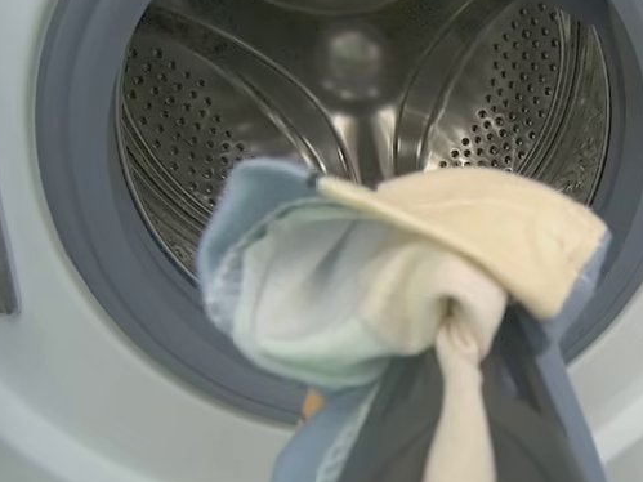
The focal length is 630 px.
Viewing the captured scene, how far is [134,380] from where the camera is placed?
1.223ft

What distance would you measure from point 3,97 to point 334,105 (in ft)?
1.205

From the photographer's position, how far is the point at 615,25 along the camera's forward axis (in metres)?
0.309

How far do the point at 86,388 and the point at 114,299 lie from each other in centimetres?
5.6

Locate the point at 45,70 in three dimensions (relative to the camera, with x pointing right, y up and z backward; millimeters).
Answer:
(-114, 73, -295)

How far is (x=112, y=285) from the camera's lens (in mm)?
347

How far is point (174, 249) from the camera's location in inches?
16.41

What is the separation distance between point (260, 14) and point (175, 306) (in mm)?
329

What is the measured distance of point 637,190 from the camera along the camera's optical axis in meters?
0.340

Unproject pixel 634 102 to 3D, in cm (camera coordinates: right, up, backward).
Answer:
(17.6, 7.9, -33.2)

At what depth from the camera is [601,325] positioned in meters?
0.370

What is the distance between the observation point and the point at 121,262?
34.2 centimetres

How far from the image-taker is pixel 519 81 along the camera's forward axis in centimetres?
61.8

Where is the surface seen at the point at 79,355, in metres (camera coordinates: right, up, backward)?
(-0.121, -0.058, -0.363)

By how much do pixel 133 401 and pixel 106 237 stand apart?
0.325 feet

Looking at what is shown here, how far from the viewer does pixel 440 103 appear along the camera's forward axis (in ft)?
2.091
